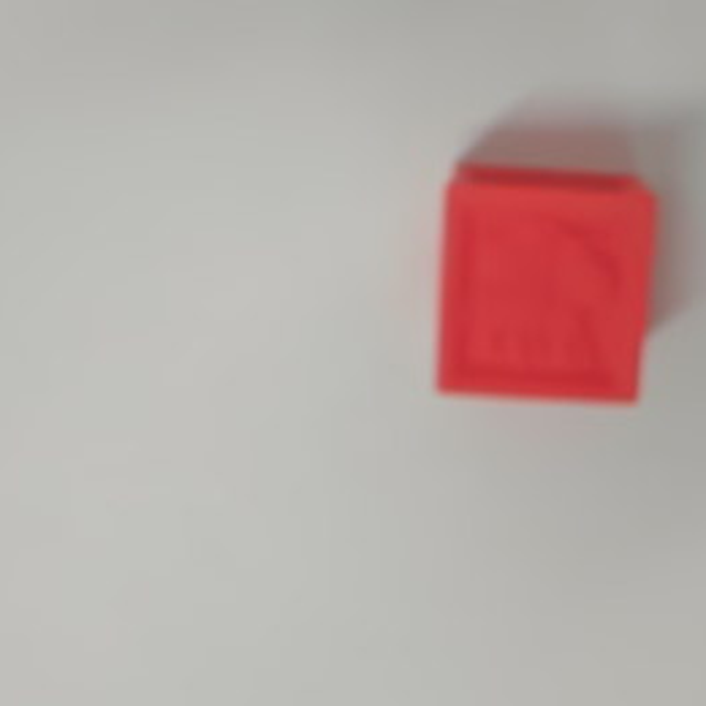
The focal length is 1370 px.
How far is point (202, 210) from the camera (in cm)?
40.0
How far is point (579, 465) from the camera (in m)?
0.421
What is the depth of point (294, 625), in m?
0.439
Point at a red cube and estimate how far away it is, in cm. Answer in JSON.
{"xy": [547, 253], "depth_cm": 35.3}
